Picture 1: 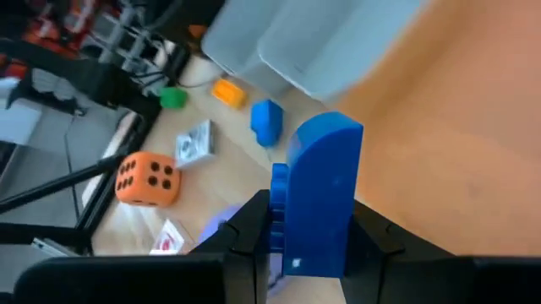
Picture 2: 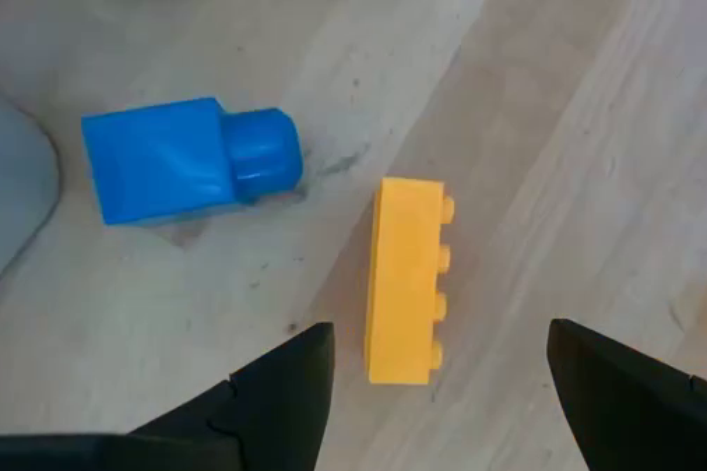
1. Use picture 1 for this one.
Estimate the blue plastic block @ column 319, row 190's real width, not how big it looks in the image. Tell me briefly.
Maybe 2.6 cm.
